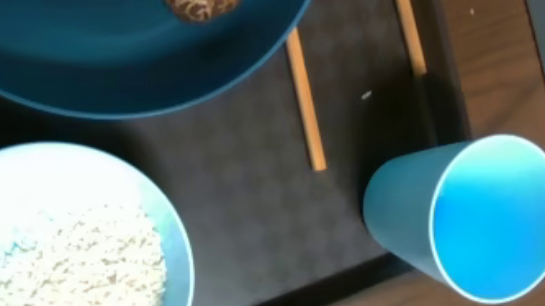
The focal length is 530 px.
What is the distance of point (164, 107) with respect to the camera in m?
0.23

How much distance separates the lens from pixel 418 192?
0.25 meters

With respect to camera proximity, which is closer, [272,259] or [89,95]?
[89,95]

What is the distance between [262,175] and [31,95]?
12.5cm

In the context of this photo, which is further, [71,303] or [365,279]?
[365,279]

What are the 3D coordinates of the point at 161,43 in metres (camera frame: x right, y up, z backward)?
(-0.057, 0.055, -0.273)

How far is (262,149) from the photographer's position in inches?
11.56

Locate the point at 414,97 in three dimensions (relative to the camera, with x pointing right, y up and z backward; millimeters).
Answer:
(84, 32, -322)

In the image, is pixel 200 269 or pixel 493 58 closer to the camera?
pixel 200 269

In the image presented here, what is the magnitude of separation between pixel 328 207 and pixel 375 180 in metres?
0.03

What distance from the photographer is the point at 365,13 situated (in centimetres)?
31.3

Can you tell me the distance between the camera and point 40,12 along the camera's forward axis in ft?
0.85

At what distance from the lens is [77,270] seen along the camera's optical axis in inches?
9.73

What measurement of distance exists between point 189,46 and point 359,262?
0.509 ft

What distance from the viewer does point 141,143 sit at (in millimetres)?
274

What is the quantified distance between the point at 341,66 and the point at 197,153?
0.315 ft

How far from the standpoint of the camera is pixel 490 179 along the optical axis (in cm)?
27.9
